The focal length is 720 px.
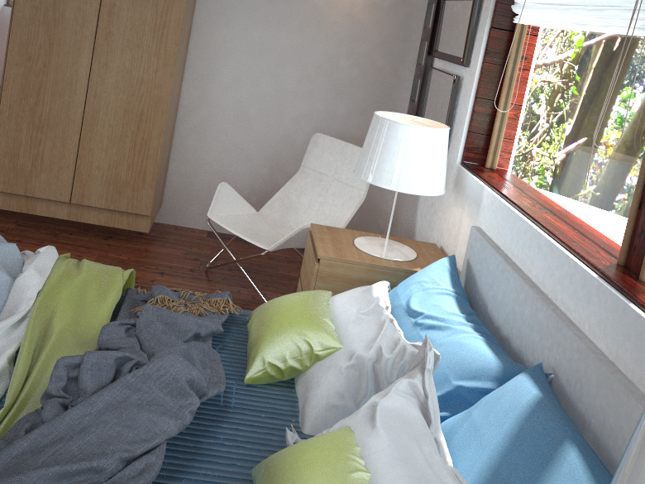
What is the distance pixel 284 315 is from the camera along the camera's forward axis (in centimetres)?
250

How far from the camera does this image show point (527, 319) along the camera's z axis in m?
2.41

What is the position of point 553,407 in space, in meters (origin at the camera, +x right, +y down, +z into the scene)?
(0.59, 0.41, 1.98)

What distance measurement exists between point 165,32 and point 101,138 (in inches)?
26.4

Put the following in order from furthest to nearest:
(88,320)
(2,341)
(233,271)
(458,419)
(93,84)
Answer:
(233,271) → (93,84) → (88,320) → (2,341) → (458,419)

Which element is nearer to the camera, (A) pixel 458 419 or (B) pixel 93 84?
(A) pixel 458 419

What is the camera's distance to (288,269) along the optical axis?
429 centimetres

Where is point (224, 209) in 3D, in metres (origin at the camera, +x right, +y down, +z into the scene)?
(-0.53, -0.17, 3.92)

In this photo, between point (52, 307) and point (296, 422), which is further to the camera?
point (52, 307)

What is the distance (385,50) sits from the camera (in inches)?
172

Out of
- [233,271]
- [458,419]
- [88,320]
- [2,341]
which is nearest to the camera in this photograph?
[458,419]

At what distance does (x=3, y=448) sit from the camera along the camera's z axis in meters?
1.66

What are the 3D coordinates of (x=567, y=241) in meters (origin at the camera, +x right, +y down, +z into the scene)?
(0.77, -0.01, 2.35)

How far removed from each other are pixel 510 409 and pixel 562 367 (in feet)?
0.80

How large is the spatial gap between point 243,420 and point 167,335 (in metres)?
0.35

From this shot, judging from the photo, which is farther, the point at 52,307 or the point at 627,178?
the point at 52,307

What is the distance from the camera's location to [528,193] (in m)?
2.93

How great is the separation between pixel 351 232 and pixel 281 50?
1483 mm

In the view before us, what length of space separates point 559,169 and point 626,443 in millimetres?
1134

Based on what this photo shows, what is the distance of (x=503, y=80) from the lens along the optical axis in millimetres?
3301

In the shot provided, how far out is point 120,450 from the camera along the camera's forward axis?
173 centimetres

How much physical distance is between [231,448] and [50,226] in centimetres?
255

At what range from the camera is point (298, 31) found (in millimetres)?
4287
